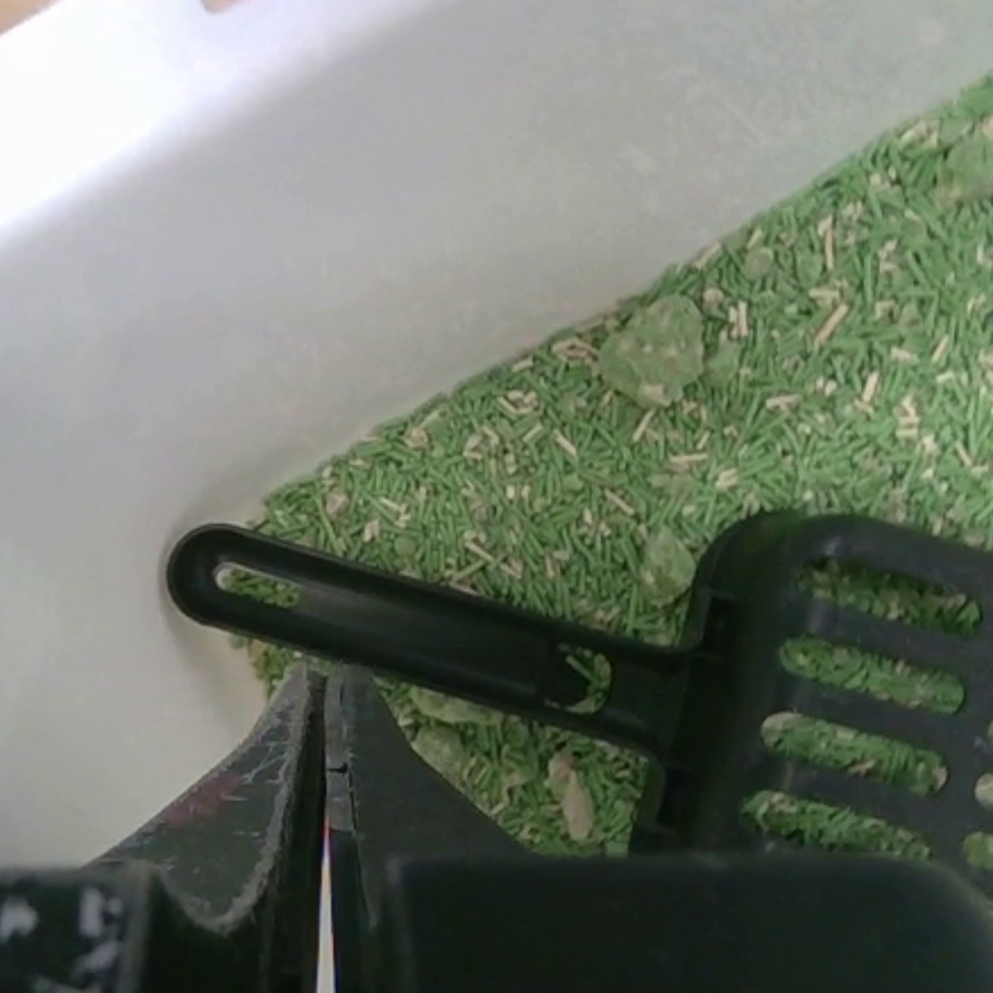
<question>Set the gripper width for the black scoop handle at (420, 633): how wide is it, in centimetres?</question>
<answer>2 centimetres</answer>
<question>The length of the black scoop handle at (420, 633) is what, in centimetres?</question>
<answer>12 centimetres</answer>
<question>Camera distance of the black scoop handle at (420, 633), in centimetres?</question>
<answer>22 centimetres</answer>
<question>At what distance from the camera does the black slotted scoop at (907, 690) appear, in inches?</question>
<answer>8 inches</answer>
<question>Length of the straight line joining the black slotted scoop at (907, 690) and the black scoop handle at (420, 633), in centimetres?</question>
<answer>10 centimetres</answer>
